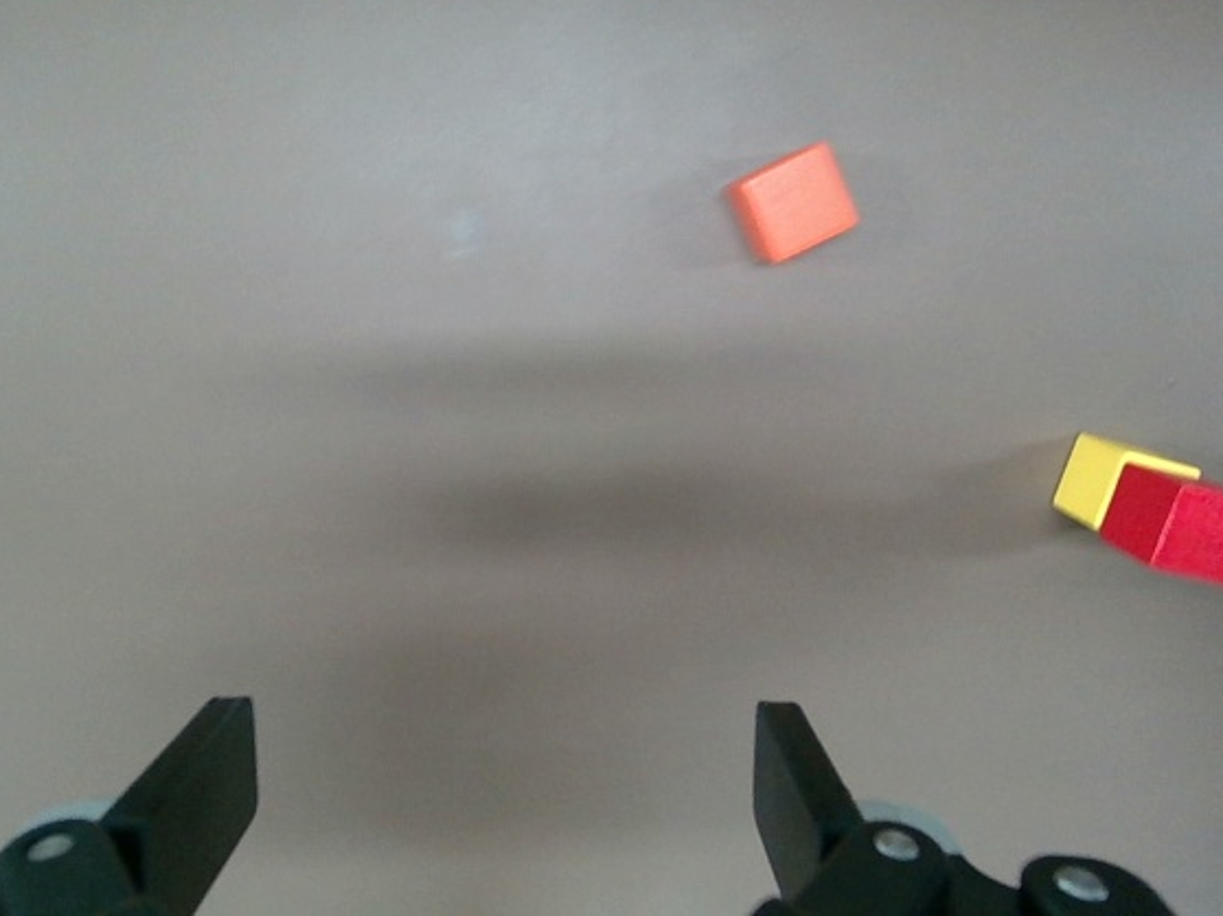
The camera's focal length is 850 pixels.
If this photo were mirrored horizontally, which would appear on the left, the orange block near (796,204) or the yellow block near (1083,498)? The yellow block.
If the image were flipped vertically, which would be further left, the orange block near (796,204) or the yellow block near (1083,498)? The orange block.
Which way should the camera pan to push the red block near (1191,531) further from the centre of the view, left or right? Left.
